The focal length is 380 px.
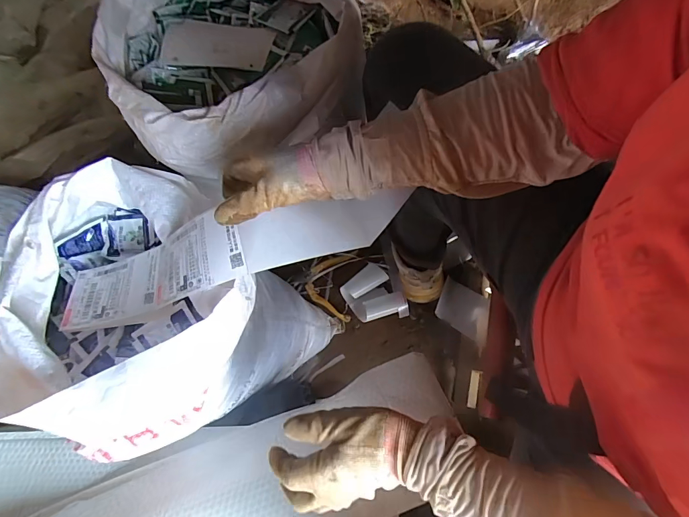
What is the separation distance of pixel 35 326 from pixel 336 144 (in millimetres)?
368

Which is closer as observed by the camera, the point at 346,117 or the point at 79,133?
the point at 346,117

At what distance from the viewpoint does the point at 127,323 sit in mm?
419

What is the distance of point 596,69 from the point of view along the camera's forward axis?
25.6 centimetres

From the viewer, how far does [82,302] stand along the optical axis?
435 millimetres

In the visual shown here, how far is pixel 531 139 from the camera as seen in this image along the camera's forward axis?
31.6 centimetres

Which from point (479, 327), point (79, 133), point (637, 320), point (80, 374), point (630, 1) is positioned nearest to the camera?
point (637, 320)

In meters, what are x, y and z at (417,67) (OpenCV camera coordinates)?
(0.079, -0.206, 0.413)

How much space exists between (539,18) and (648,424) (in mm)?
973

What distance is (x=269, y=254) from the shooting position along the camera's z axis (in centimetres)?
35.4

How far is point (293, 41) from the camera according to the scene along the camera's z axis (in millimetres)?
511

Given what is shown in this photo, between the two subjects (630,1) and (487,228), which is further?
(487,228)

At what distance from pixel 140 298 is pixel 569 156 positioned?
43.1 cm

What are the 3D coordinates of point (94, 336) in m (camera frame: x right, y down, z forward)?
(-0.281, 0.088, 0.430)

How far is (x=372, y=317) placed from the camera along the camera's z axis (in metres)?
0.723

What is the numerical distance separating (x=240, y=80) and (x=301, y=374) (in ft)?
1.614

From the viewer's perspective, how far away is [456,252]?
0.751 m

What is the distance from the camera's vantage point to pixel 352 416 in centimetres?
31.5

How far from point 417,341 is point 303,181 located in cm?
48.7

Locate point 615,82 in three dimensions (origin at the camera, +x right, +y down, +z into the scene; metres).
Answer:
(0.174, -0.113, 0.247)

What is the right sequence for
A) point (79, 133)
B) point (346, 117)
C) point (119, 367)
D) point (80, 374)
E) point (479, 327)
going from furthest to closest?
point (79, 133) → point (479, 327) → point (346, 117) → point (80, 374) → point (119, 367)

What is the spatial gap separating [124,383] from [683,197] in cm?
40.9

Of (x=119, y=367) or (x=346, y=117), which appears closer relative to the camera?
(x=119, y=367)
